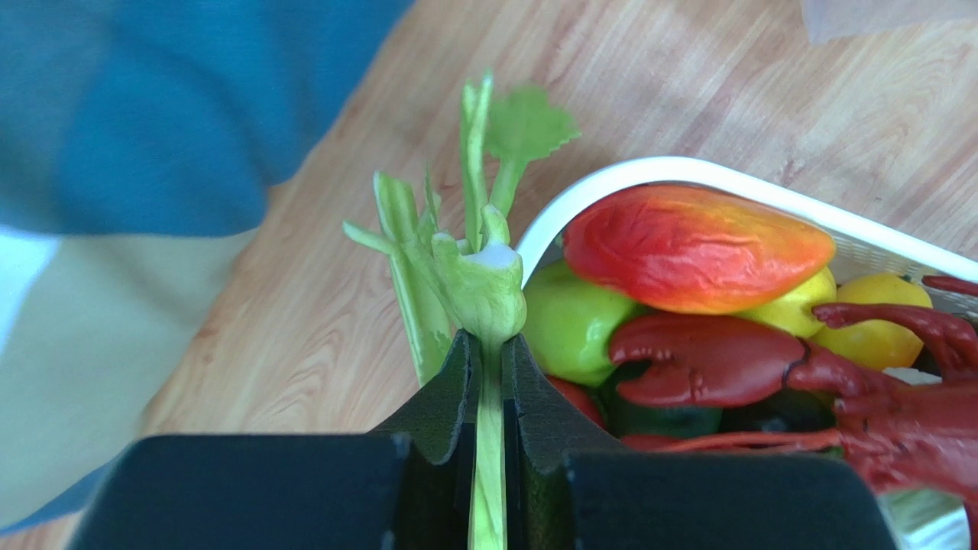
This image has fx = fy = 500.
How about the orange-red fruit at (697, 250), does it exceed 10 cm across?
No.

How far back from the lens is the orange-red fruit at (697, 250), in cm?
Its depth is about 20.9 cm.

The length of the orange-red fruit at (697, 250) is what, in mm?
It measures roughly 104 mm.

